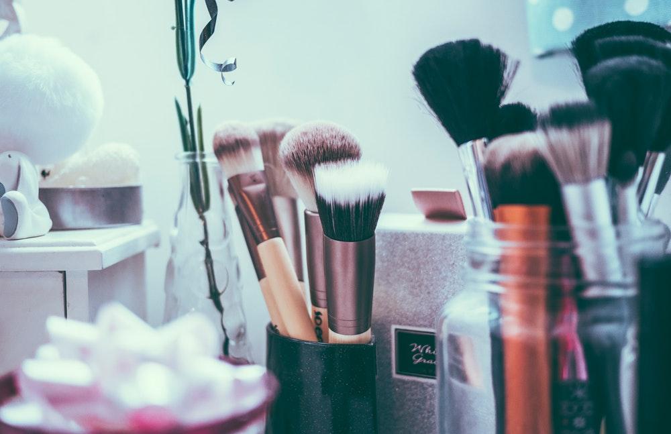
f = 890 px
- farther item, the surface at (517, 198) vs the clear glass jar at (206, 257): clear glass jar at (206, 257)
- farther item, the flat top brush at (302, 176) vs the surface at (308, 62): surface at (308, 62)
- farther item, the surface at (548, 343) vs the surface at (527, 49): surface at (527, 49)
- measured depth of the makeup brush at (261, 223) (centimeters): 48
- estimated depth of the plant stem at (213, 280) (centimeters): 53
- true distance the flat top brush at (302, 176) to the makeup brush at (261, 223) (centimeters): 4
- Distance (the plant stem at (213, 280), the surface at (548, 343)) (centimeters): 22
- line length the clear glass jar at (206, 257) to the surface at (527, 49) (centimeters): 23
